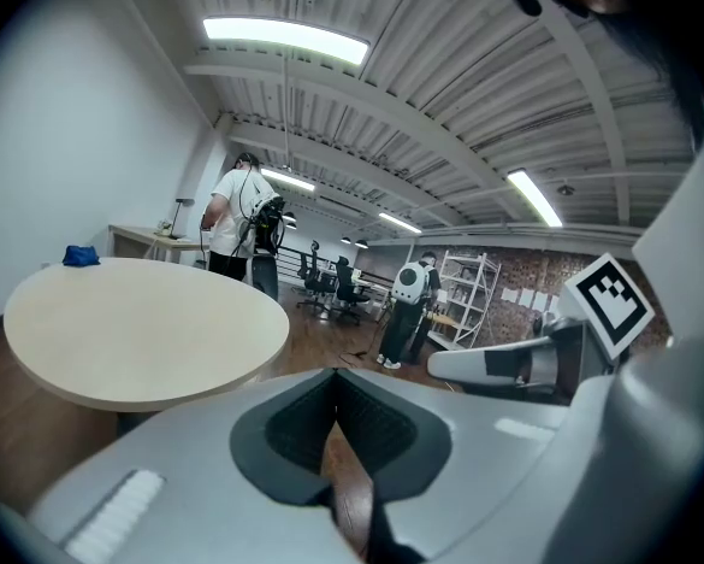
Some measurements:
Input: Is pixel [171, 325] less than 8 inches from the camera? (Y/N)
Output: N
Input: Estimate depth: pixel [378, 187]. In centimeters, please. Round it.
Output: 293
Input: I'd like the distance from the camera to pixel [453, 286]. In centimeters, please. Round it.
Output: 334
